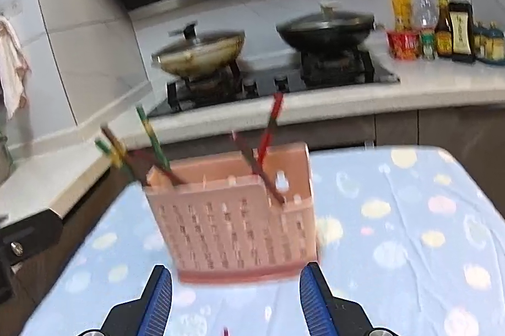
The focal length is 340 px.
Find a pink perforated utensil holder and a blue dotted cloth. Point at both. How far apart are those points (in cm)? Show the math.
Pink perforated utensil holder: pixel (222, 226), depth ≈ 37.5 cm
Blue dotted cloth: pixel (415, 246), depth ≈ 39.7 cm
Offset across the image ≈ 25.0 cm
Depth offset = 39.7 - 37.5 = 2.2 cm
Straight-line distance = √(offset across the image² + depth offset²) = √(25.0² + 2.2²) = 25.1 cm
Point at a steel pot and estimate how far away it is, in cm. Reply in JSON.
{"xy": [192, 57], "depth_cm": 96.0}
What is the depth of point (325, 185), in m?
0.572
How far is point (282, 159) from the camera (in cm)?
39.1
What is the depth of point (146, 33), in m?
1.306
